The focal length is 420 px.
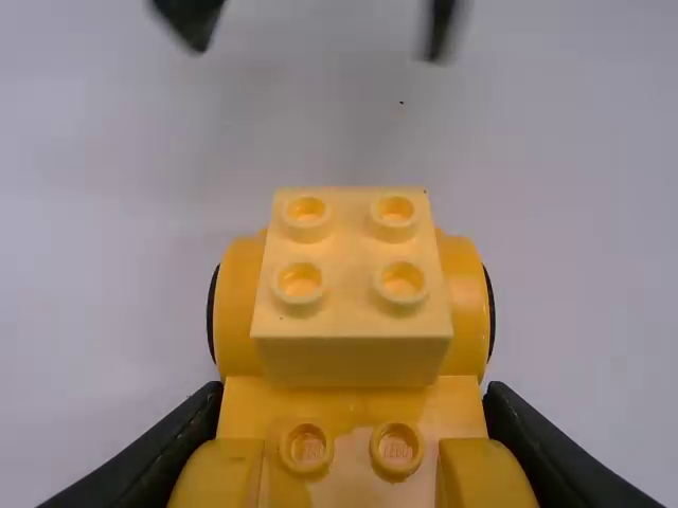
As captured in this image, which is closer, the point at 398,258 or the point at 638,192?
the point at 398,258

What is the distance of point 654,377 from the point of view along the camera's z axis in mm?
120

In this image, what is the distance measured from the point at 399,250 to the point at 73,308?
0.107 metres

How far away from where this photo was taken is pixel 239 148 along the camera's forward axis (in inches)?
6.18

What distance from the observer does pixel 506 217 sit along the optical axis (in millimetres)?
145

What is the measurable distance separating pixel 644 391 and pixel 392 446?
89mm

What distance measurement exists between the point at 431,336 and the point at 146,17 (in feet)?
0.707

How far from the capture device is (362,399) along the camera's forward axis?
0.261 feet

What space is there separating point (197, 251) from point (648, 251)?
153mm

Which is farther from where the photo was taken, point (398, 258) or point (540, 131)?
point (540, 131)

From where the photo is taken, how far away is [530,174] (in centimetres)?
15.5

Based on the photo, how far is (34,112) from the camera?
165 mm

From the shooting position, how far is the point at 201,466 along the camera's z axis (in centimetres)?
6.5

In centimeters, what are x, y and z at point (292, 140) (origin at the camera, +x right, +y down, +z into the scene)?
(-2.1, -4.6, 16.0)

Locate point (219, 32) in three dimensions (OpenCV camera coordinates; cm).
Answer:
(-6.0, -10.5, 19.1)

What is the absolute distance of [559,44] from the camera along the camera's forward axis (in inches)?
7.63

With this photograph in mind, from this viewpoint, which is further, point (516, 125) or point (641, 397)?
point (516, 125)

